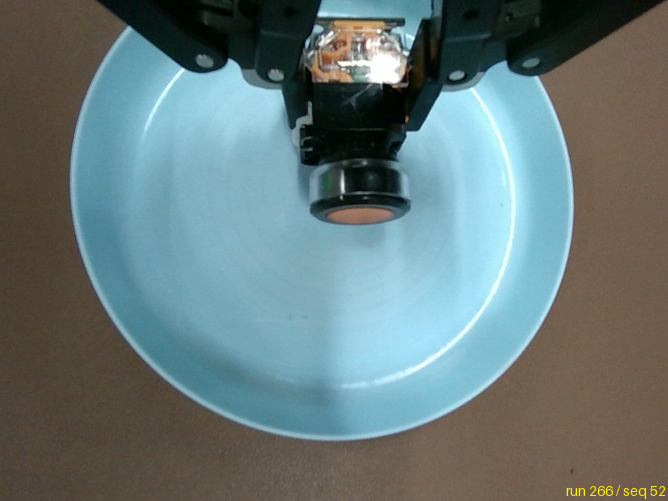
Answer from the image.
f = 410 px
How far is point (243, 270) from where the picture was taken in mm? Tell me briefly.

Maybe 153 mm.

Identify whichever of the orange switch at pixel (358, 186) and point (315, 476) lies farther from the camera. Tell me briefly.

Point (315, 476) is the more distant one.

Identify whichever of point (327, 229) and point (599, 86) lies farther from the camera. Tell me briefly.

Farther: point (599, 86)

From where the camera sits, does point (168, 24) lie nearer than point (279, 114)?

yes

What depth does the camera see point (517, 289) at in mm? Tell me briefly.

Roughly 160 mm from the viewpoint.

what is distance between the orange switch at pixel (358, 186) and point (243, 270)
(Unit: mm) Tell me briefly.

Roughly 55 mm in a straight line.

